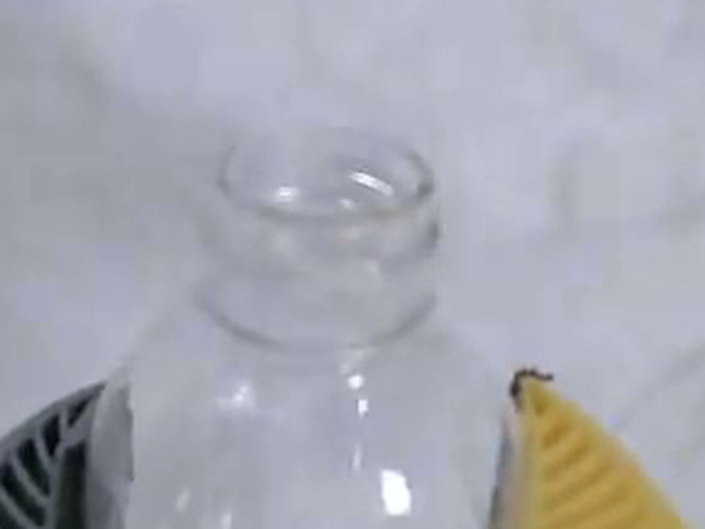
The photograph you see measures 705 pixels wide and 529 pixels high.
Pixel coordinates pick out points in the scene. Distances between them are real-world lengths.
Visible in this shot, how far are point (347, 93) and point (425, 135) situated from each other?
14 millimetres

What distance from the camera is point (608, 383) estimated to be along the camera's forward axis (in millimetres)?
178

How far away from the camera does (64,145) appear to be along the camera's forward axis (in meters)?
0.161

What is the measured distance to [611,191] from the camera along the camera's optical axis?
17.5cm

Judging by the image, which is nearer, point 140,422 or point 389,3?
point 140,422

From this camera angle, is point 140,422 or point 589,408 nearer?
point 140,422

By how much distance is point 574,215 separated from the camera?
0.573 ft

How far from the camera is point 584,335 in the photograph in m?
0.176

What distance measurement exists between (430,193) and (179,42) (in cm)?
4.4

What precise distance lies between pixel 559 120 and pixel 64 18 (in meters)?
0.077

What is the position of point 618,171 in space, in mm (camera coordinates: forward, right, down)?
(175, 41, -14)

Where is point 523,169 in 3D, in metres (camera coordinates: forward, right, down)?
(0.173, 0.026, -0.015)

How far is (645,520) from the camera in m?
0.108

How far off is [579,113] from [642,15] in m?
0.018

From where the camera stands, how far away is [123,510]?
115 millimetres

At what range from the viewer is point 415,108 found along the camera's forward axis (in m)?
0.169

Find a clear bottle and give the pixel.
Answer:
(313,366)
